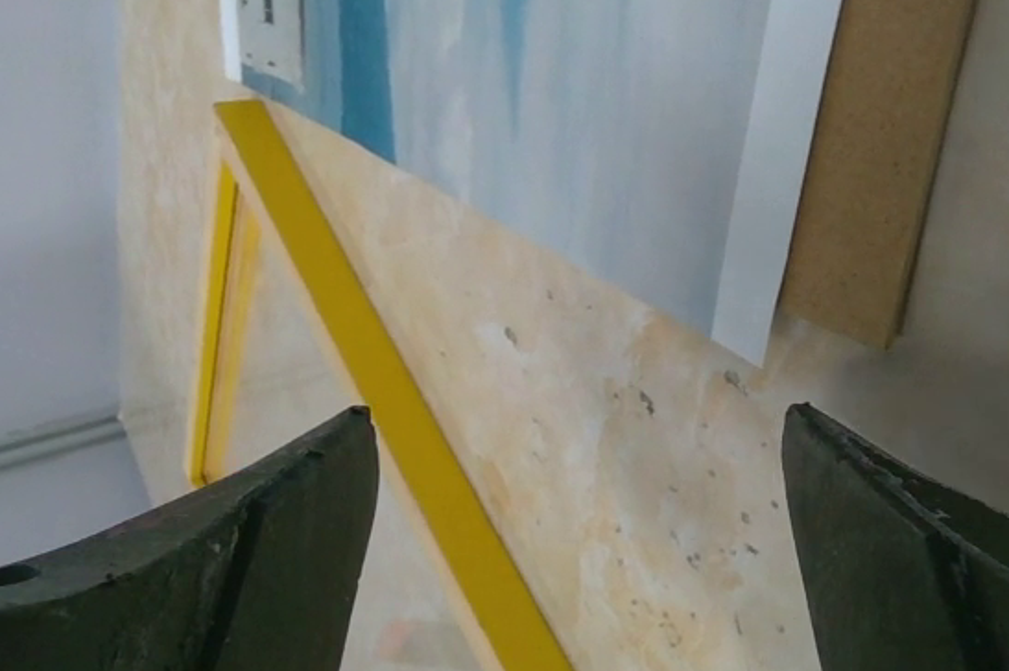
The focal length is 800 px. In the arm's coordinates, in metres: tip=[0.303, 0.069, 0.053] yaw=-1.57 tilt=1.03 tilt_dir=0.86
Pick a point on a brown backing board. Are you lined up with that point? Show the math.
Brown backing board: pixel (890, 105)
Where the gripper would land if lowered straight down: (725, 378)
Offset right in the image ≈ 0.036 m
Offset up in the image ≈ 0.058 m
Image right, in the arm's axes = (cos(yaw), sin(yaw)) = (cos(-1.57), sin(-1.57)) = (0.001, -1.000)
Image up, in the arm's axes = (-sin(yaw), cos(yaw)) = (1.000, 0.001)
Move = offset right · image right + offset up · image up = 0.036 · (0.001, -1.000) + 0.058 · (1.000, 0.001) = (0.058, -0.036) m
Target = tip + move = (0.303, 0.069) + (0.058, -0.036) = (0.361, 0.033) m
Length of the move = √(0.058² + (-0.036)²) = 0.068 m
Lined up (within 0.02 m)? 0.068 ≥ 0.02, so no
